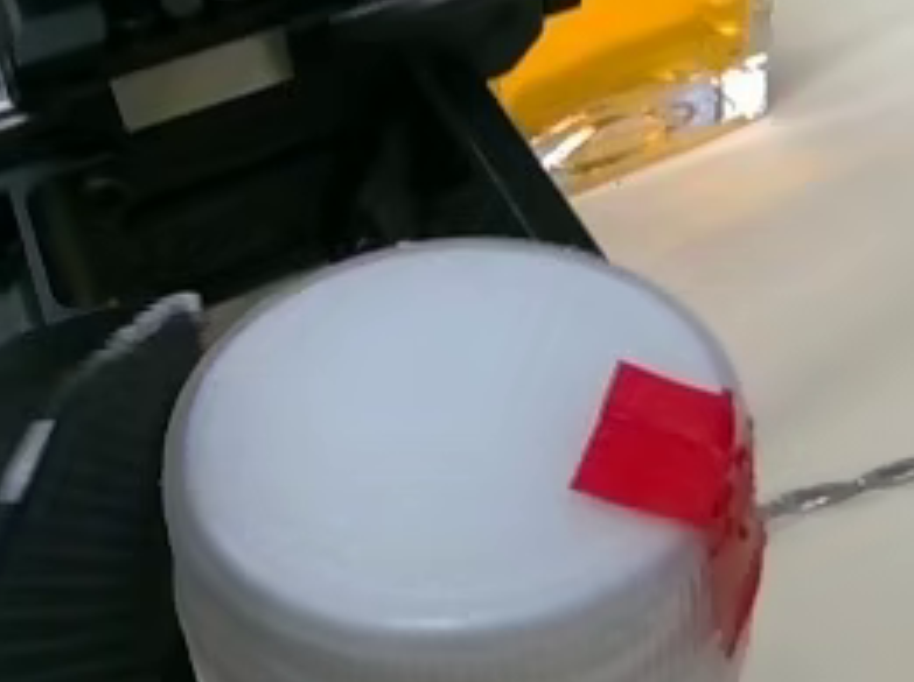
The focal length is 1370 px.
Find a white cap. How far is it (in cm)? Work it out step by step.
Position in the image: (457, 655)
Endpoints: (172, 543), (708, 550)
Size in the image = √((708 - 172)² + (550 - 543)²) = 536 px
Actual size ≈ 3.3 cm
Distance = focal length · actual size / size in the image = 1370 · 3.3 / 536 = 8.4 cm
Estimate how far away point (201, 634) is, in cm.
8.7
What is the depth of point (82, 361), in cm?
8.7
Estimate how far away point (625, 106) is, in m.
0.378
